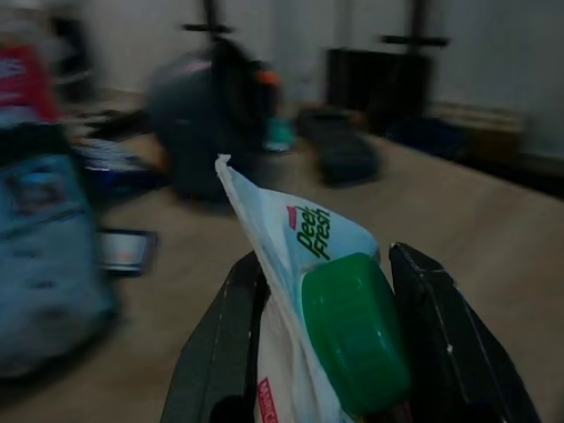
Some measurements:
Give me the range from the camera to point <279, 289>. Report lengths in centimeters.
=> 7.7
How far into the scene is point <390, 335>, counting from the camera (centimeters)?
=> 7.2
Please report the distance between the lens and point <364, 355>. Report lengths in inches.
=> 2.8
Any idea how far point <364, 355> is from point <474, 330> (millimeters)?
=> 18
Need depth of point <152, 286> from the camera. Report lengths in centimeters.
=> 40.0
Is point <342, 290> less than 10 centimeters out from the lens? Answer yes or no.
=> yes
